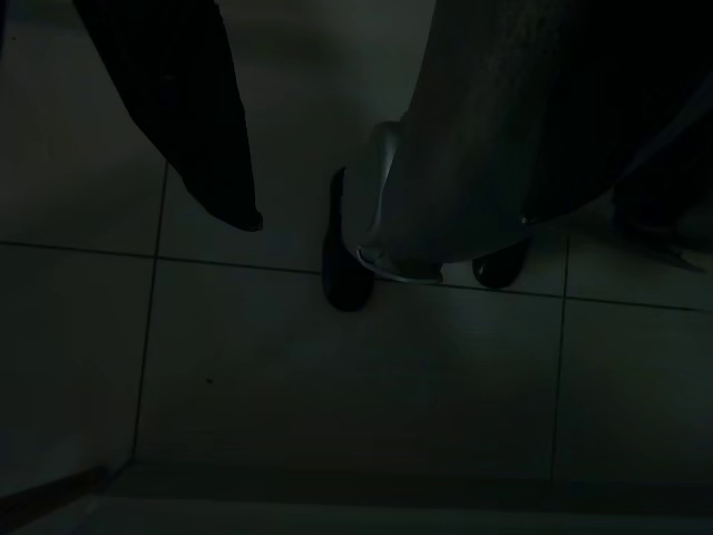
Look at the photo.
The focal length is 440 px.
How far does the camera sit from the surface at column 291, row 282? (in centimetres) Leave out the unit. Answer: 58.3
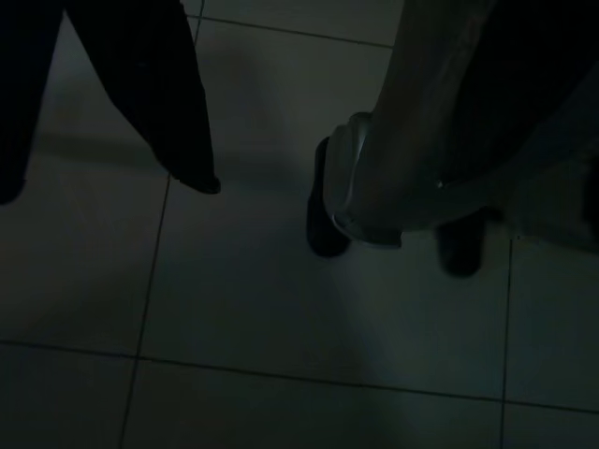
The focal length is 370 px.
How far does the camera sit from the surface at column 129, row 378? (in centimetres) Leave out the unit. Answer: 54.0
